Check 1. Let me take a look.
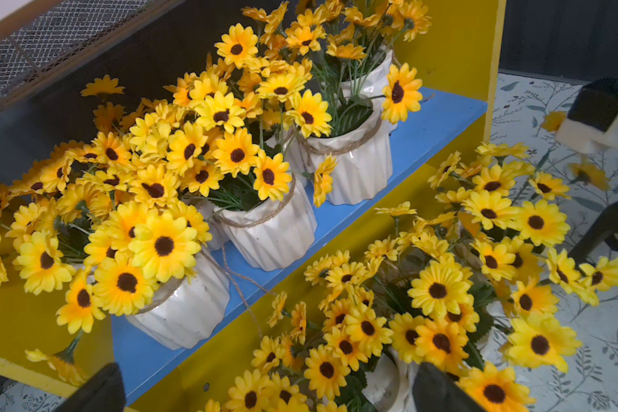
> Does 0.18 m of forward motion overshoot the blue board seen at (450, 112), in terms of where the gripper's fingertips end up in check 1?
no
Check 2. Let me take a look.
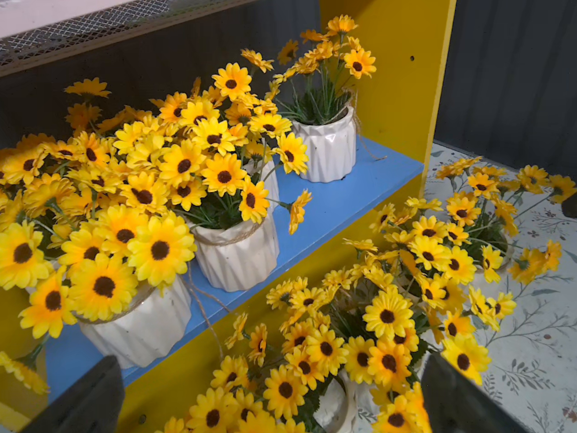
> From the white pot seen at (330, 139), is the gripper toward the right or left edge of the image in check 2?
left
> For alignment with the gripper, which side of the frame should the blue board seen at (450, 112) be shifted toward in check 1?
left
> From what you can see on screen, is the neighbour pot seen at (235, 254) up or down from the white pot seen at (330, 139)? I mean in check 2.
down
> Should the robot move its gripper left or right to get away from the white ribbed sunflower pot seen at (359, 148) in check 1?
left
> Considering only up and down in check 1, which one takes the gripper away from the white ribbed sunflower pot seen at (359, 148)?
down
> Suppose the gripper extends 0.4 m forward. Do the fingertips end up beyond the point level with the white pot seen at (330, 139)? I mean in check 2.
yes
